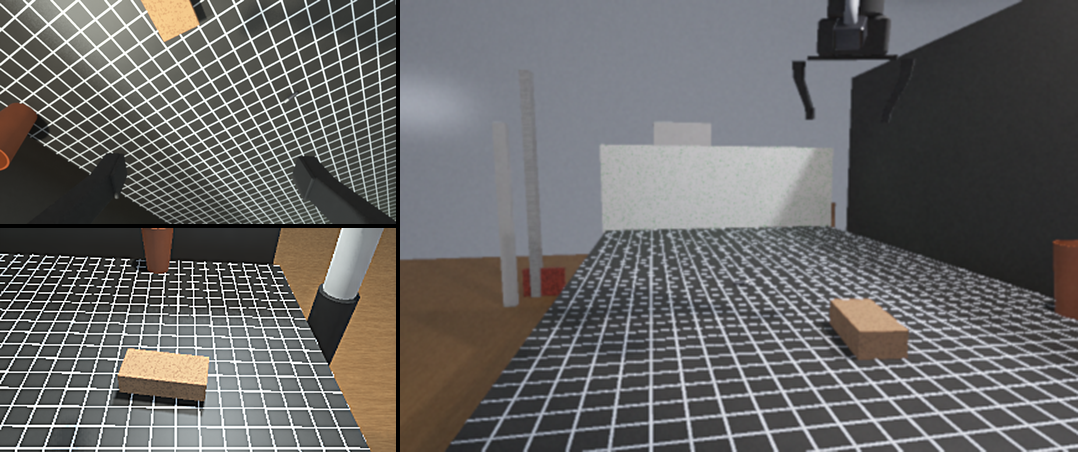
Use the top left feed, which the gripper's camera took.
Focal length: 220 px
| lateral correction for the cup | Left |
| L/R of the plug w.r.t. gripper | Right |
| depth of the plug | 45.1 centimetres |
